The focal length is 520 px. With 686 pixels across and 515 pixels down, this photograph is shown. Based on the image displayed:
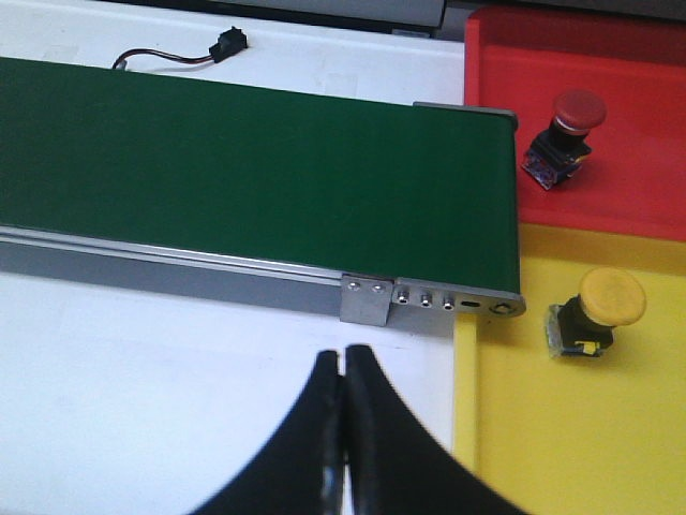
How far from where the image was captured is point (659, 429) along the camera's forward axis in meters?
0.34

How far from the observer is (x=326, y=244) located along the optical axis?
0.34 metres

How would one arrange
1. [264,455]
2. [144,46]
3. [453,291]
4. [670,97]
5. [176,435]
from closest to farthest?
[264,455], [453,291], [176,435], [670,97], [144,46]

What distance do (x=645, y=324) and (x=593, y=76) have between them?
0.867 ft

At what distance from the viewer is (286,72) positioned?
52.3 cm

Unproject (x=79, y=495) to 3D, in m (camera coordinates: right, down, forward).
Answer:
(-0.163, 0.152, 0.323)

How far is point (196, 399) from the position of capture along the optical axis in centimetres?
35.5

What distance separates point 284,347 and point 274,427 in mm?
56

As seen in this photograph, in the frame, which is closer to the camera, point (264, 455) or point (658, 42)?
point (264, 455)

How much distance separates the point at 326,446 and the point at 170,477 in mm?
296

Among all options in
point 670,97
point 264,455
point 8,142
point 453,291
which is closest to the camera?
point 264,455

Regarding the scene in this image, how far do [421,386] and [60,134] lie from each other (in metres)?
0.31

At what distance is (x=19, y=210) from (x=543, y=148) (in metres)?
0.38

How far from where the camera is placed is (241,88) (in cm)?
40.7

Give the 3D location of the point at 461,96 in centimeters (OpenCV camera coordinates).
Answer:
(11.0, -14.4, 50.5)

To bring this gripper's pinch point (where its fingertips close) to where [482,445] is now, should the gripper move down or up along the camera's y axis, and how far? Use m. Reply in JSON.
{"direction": "down", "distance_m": 0.095}

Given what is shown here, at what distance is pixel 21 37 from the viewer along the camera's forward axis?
55.3 cm

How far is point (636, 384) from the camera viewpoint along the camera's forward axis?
1.172 feet

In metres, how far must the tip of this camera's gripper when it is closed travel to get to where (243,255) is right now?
0.23

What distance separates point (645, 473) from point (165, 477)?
298mm

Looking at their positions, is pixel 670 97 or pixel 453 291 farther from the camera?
pixel 670 97

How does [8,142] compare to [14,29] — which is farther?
[14,29]

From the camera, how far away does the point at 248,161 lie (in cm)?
37.1

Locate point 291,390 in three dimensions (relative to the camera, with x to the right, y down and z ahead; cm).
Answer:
(-3.8, 9.8, 36.0)

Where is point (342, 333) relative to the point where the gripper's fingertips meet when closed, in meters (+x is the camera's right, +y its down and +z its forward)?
(-0.004, 0.031, 0.265)

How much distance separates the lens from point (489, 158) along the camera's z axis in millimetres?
374

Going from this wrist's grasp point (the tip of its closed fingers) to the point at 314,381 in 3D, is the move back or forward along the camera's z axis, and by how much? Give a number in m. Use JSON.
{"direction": "back", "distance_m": 0.020}
